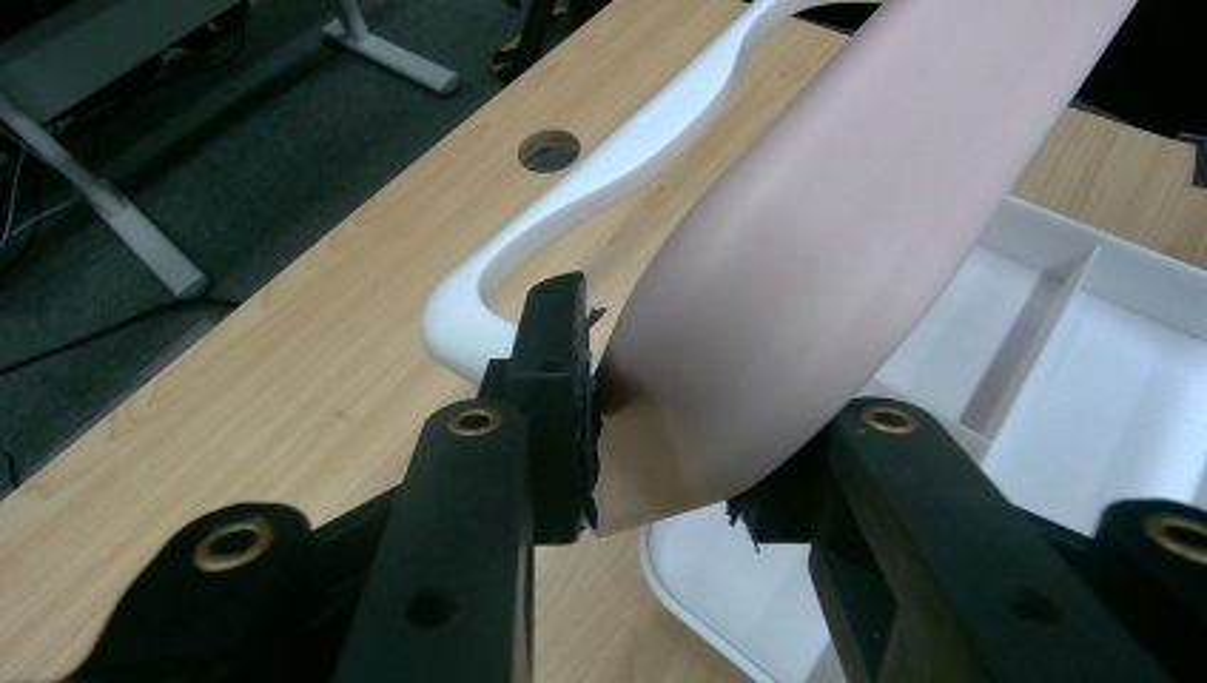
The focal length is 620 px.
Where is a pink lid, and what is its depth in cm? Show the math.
Pixel: (838, 243)
Opposite edges: (742, 160), (920, 315)
Size in pixels = √((920 − 742)² + (315 − 160)²) = 236 px
True size ≈ 2.8 cm
Depth = focal length × true size / size in pixels = 620 × 2.8 / 236 = 7.4 cm
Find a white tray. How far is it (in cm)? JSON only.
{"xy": [1083, 371], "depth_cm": 23.9}
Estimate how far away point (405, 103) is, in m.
1.581
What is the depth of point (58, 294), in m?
1.322
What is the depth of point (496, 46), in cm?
168.0
